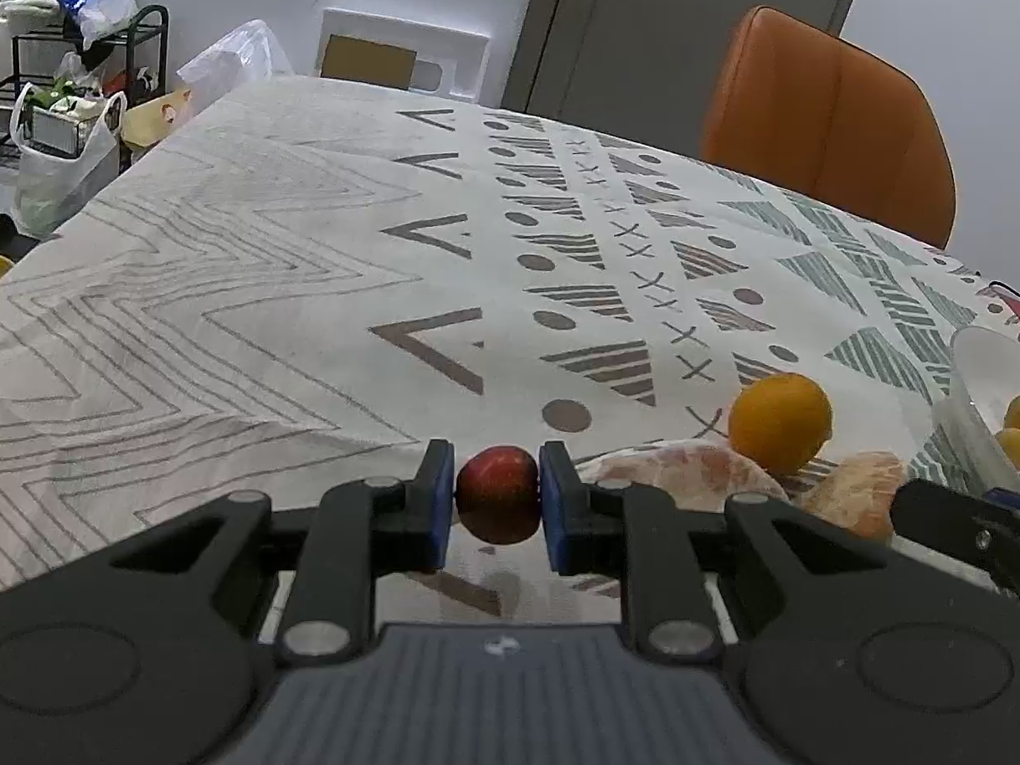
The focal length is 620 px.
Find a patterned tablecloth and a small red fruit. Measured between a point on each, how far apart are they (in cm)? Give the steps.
Patterned tablecloth: at (239, 284), depth ≈ 23.7 cm
Small red fruit: at (497, 490), depth ≈ 12.7 cm
Difference across the image ≈ 11.5 cm
Depth difference = 23.7 − 12.7 = 11.0 cm
Distance = √(difference across the image² + depth difference²) = √(11.5² + 11.0²) = 15.9 cm
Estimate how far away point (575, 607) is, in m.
0.166
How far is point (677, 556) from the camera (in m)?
0.078
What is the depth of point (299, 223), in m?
0.287
